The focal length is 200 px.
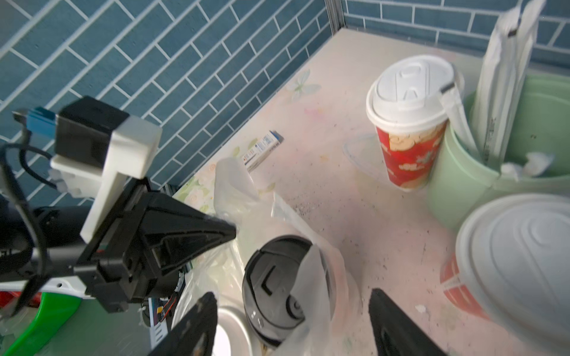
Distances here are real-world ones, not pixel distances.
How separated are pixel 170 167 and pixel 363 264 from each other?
1.938 feet

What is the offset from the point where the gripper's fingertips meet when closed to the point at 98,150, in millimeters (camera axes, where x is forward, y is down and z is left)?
(29, -70, 119)

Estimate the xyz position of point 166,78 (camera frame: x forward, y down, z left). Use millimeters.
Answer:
(491, -242, 297)

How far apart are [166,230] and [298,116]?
43.9 centimetres

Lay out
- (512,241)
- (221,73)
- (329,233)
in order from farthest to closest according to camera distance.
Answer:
(221,73)
(329,233)
(512,241)

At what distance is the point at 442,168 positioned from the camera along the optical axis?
0.756 ft

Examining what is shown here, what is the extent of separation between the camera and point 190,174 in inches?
26.28

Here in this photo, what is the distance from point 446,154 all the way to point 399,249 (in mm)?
157

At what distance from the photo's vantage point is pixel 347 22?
0.631 m

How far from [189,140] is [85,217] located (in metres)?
0.491

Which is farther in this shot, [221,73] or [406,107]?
[221,73]

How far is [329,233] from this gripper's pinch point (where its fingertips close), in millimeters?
280

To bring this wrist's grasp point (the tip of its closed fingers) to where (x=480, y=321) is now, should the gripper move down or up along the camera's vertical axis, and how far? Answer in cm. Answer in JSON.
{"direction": "down", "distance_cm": 10.4}

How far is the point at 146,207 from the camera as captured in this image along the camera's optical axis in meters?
0.167

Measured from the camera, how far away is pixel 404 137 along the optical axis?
219 millimetres

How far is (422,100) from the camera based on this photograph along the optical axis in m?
0.190

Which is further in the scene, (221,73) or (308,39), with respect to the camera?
(308,39)

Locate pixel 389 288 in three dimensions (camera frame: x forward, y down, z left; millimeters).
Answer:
(292, 141, -148)

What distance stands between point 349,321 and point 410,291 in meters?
0.095

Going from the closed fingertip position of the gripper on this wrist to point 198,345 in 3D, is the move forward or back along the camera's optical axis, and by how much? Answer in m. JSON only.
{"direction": "back", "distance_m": 0.017}

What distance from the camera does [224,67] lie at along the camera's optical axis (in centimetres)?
55.1

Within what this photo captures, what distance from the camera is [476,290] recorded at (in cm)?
13.3

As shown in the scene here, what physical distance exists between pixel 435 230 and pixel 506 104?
0.572ft

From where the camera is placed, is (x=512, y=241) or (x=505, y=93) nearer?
(x=512, y=241)

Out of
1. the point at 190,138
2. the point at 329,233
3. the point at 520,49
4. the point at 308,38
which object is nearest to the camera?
the point at 520,49

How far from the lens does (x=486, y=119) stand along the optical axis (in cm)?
20.4

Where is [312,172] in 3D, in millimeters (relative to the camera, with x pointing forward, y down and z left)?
(436, -25, -54)
